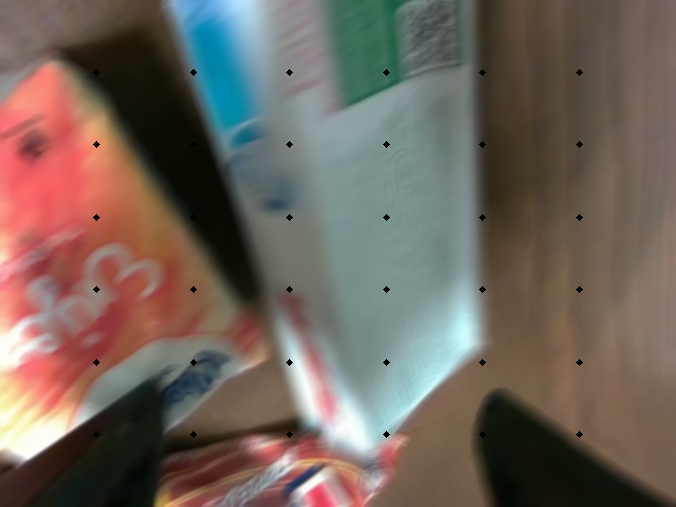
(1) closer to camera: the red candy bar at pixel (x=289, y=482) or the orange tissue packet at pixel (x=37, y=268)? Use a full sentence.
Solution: From the camera's viewpoint, the closer of the red candy bar at pixel (x=289, y=482) and the orange tissue packet at pixel (x=37, y=268) is the orange tissue packet.
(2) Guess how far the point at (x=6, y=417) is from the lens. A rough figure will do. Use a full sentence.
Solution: Along the camera's viewing axis, the point at (x=6, y=417) is 8 centimeters out.
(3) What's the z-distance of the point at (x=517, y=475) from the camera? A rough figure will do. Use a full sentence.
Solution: The point at (x=517, y=475) lies at roughly 8 centimeters from the camera.
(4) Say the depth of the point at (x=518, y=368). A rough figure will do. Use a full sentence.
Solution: From the lens, the point at (x=518, y=368) is about 20 centimeters away.
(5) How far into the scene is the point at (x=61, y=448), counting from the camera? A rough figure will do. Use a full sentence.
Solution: In camera coordinates, the point at (x=61, y=448) has a depth of 7 centimeters.
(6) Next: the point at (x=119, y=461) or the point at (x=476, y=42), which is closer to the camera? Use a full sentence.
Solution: Comparing how far the point at (x=119, y=461) and the point at (x=476, y=42) are from the camera, the nearer is the point at (x=119, y=461).
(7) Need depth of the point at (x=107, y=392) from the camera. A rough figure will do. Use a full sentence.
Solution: The depth of the point at (x=107, y=392) is 9 centimeters.
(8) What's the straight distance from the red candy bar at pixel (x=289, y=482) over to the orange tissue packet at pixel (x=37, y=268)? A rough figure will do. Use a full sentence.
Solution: The distance separating the red candy bar at pixel (x=289, y=482) and the orange tissue packet at pixel (x=37, y=268) is roughly 10 centimeters.
